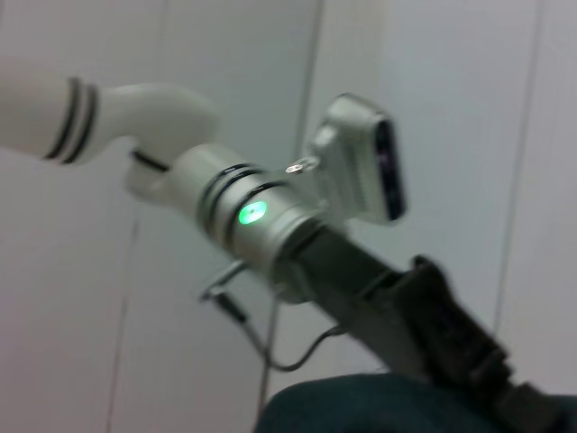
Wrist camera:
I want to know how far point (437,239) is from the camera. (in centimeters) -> It's roughly 69.6cm from the lens.
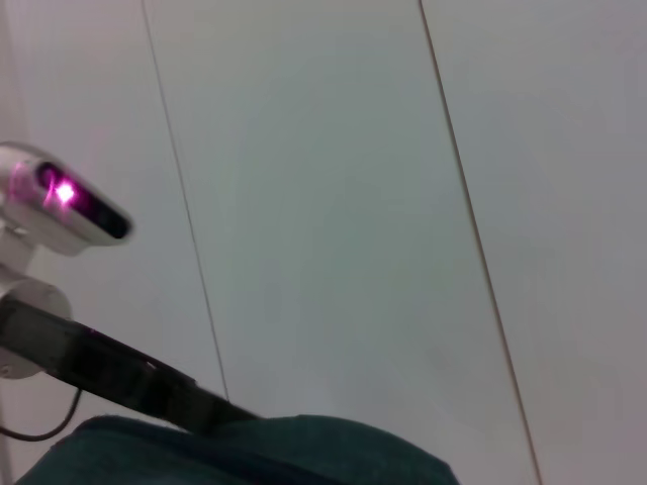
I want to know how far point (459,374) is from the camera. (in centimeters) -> It's roughly 50.4cm from the lens.
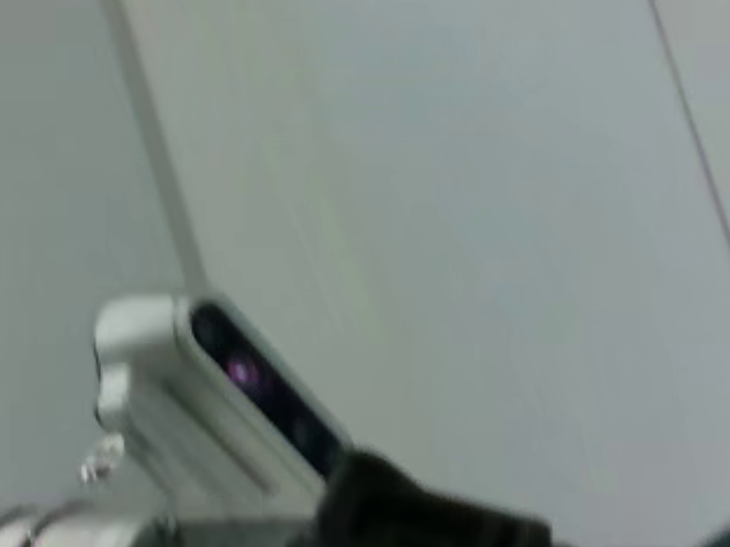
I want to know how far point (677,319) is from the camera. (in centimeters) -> It's roughly 73.0cm from the lens.
